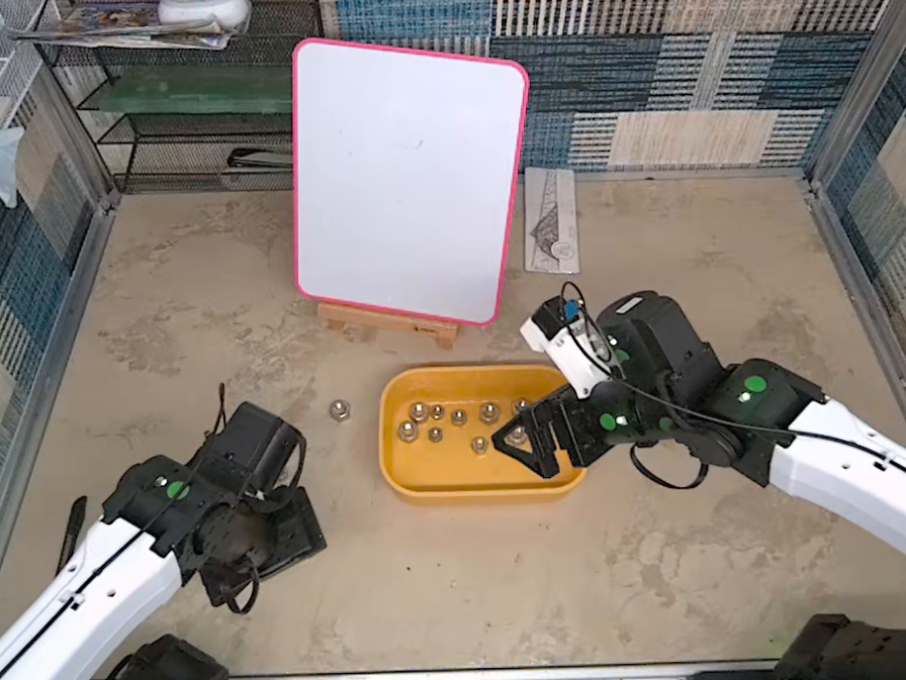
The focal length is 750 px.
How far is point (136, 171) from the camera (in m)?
1.134
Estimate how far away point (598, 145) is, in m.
1.231
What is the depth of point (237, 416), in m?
0.631
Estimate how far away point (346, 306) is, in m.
1.009
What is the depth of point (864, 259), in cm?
116.2
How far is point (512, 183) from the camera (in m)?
0.898
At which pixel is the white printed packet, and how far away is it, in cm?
(551, 190), 120.4 cm
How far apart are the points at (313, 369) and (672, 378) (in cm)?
55.6
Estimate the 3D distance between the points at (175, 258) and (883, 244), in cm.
106.0
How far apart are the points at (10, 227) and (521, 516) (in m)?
0.766
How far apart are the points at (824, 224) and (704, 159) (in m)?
0.211
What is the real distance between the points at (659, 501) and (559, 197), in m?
0.490
